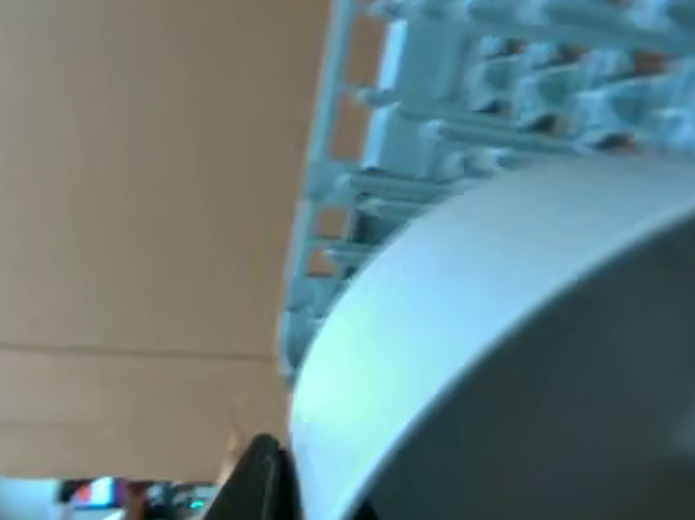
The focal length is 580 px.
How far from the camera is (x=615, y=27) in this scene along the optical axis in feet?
0.693

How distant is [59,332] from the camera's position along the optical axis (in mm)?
501

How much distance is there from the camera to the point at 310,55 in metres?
0.490

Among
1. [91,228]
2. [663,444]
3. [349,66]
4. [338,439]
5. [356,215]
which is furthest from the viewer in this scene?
[91,228]

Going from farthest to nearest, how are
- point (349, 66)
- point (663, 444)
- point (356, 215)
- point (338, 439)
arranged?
point (356, 215) > point (349, 66) > point (663, 444) > point (338, 439)

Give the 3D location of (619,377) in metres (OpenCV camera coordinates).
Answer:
(0.060, 0.026, 0.135)

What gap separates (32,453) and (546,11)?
56.7cm

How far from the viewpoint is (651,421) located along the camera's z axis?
138 mm

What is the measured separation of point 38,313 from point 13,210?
0.095 metres

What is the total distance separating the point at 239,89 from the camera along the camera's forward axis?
1.578 ft

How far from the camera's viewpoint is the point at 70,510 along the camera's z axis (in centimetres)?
195.3

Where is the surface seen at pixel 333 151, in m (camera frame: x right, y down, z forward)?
(-0.011, -0.079, 0.423)

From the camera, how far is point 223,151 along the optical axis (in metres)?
0.494

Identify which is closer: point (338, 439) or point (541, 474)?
point (338, 439)

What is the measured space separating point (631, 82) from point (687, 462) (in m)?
0.176

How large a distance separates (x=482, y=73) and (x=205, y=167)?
0.830 feet

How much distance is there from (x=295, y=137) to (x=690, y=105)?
334 millimetres

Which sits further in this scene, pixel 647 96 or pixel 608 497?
pixel 647 96

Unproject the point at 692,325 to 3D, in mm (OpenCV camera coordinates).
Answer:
(73, 14, 128)

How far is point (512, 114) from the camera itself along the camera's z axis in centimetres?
33.4

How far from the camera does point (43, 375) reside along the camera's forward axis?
51.0cm

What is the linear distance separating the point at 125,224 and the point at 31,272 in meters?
0.092

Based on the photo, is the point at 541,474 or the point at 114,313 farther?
the point at 114,313
